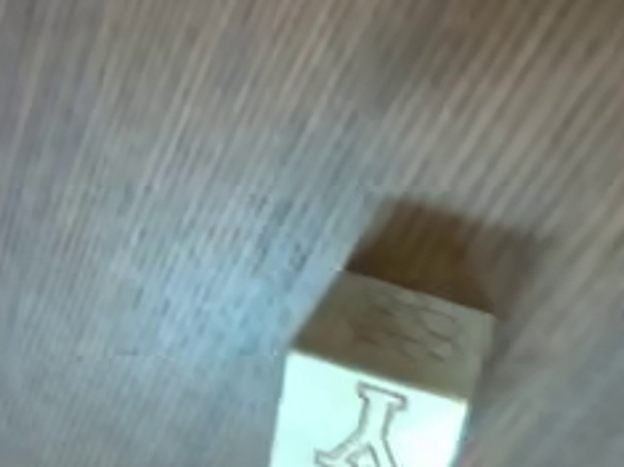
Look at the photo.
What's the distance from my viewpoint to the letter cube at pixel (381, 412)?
I'd say 0.139 metres.

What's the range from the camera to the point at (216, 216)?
Maybe 0.169 metres.

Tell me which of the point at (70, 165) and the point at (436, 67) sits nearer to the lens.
The point at (436, 67) is in front.

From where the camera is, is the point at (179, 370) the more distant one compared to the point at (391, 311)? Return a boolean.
True

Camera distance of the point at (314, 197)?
It's roughly 0.160 metres from the lens.

